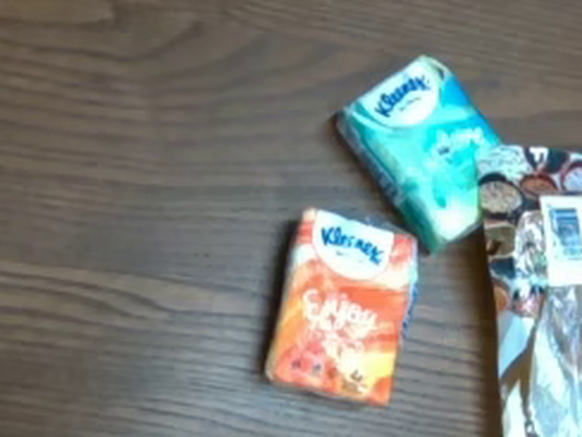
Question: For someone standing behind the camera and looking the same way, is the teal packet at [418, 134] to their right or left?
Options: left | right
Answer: right

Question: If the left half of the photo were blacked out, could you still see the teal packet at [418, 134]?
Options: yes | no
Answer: yes

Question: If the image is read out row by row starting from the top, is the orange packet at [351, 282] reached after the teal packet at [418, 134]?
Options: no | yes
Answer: yes

